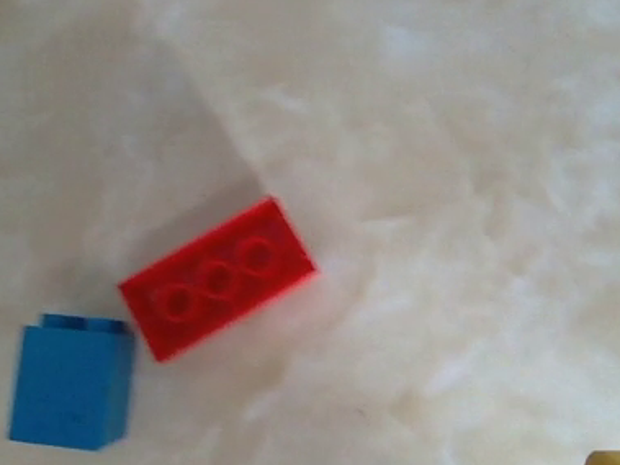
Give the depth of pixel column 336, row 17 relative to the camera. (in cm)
26.0 centimetres
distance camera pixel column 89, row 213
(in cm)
24.8 centimetres
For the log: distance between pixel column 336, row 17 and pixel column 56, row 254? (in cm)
14.6 centimetres
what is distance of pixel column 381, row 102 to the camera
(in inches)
10.0 inches
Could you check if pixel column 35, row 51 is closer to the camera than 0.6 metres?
Yes
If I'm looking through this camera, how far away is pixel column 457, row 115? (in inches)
10.0 inches
